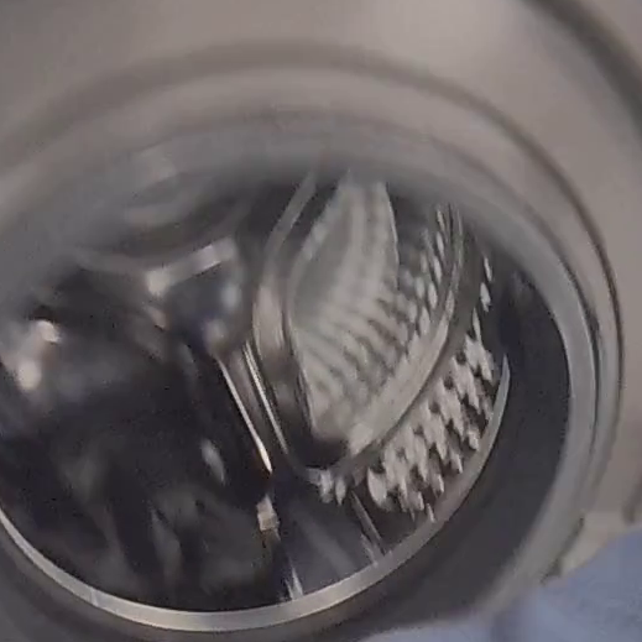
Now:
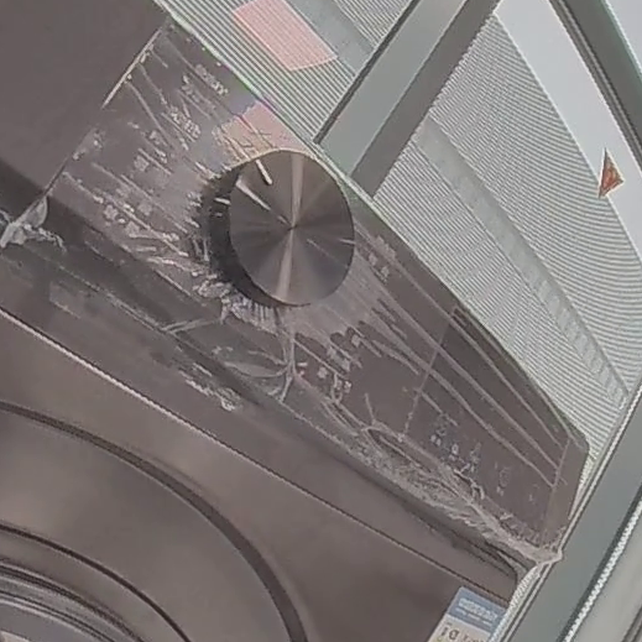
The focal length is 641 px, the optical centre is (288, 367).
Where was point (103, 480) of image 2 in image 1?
[565, 56]
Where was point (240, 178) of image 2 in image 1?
out of view
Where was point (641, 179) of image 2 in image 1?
out of view
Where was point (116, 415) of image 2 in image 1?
out of view
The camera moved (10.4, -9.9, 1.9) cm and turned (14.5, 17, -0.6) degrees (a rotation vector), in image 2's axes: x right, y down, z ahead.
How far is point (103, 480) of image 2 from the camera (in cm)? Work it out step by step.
Match in image 1: (565, 56)
Lens distortion: too large to triangulate
Depth ≈ 23.8 cm
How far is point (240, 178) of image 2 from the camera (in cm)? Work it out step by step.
Match in image 1: out of view, so can't triangulate
Depth ≈ 22.7 cm
